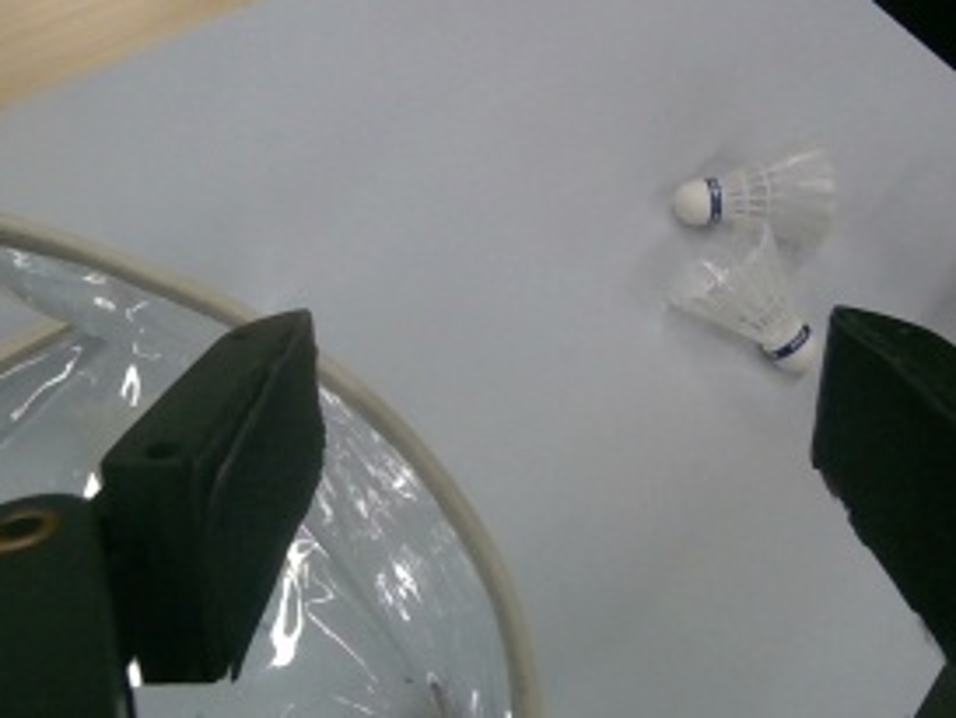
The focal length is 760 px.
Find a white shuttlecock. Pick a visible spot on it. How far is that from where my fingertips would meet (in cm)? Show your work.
Where the fingertips would meet: at (559, 362), depth ≈ 11.4 cm
White shuttlecock: at (733, 292), depth ≈ 37.2 cm
Forward = object depth - fingertip depth = 37.2 - 11.4 = 25.8 cm
Right of the fingertips ≈ 10.7 cm
Down from the fingertips ≈ -1.7 cm
Distance = √(forward² + right² + down²) = √(25.8² + 10.7² + (-1.7)²) = 28.0 cm
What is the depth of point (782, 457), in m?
0.391
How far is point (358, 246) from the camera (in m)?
0.378
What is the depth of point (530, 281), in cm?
39.5
